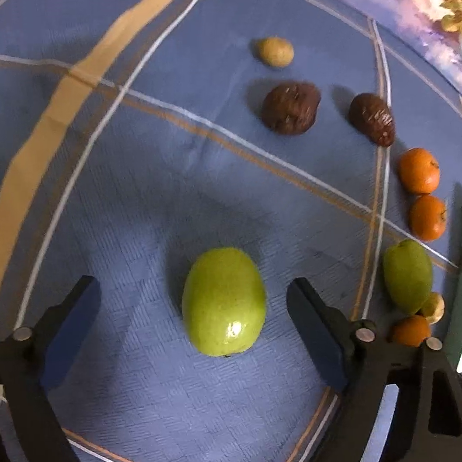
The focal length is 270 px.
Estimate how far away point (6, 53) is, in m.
0.161
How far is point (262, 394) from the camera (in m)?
0.119
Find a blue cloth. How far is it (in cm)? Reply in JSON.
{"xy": [109, 176], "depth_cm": 14.3}
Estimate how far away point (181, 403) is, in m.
0.115
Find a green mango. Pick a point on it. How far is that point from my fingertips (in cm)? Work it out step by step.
Where the fingertips would meet: pixel (191, 273), depth ≈ 13.1 cm
Green mango: pixel (223, 301), depth ≈ 10.1 cm
Forward = object depth - fingertip depth = 10.1 - 13.1 = -3.0 cm
Right of the fingertips ≈ 1.3 cm
Down from the fingertips ≈ 0.4 cm
Straight-line distance = √(forward² + right² + down²) = √((-3.0)² + 1.3² + 0.4²) = 3.3 cm
